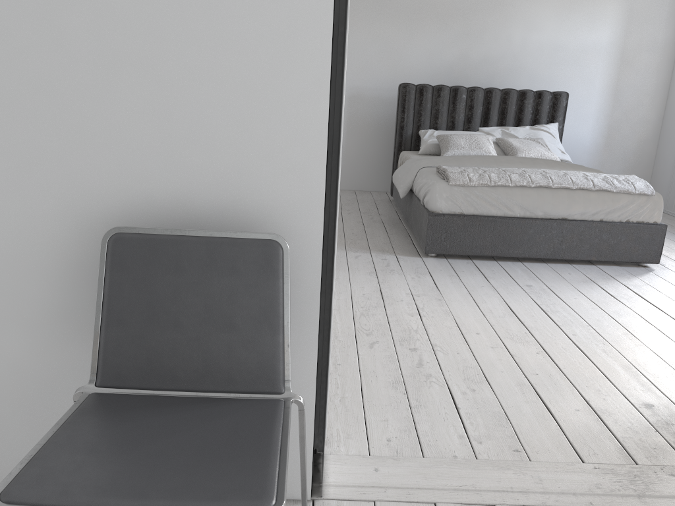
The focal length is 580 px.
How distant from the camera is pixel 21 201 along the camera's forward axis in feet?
4.58

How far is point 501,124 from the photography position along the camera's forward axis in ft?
19.0

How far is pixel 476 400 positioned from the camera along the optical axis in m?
2.22

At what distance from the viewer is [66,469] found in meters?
1.02

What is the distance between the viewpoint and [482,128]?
5.78m

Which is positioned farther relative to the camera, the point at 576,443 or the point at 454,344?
the point at 454,344

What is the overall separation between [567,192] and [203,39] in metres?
3.21

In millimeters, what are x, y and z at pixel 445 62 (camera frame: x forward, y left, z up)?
(6095, -1131, 1968)

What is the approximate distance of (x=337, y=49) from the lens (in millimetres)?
1522

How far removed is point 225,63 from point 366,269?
249cm

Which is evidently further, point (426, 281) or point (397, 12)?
point (397, 12)

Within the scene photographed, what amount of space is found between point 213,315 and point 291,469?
22.5 inches

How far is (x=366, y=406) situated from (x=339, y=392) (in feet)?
0.45

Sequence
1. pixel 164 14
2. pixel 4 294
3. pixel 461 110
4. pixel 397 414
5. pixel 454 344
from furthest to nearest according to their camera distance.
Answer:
pixel 461 110 → pixel 454 344 → pixel 397 414 → pixel 4 294 → pixel 164 14

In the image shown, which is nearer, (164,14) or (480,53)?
(164,14)

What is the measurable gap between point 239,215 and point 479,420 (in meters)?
1.22

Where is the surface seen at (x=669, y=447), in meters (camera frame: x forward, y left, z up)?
(1.99, -1.13, -0.67)

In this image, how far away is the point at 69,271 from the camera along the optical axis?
145cm

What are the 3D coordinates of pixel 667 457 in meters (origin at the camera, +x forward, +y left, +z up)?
(1.93, -1.09, -0.68)

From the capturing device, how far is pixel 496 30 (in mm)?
6018

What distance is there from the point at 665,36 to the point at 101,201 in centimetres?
647

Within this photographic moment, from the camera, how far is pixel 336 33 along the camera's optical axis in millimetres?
1528

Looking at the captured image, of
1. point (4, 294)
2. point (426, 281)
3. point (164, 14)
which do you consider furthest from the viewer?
point (426, 281)
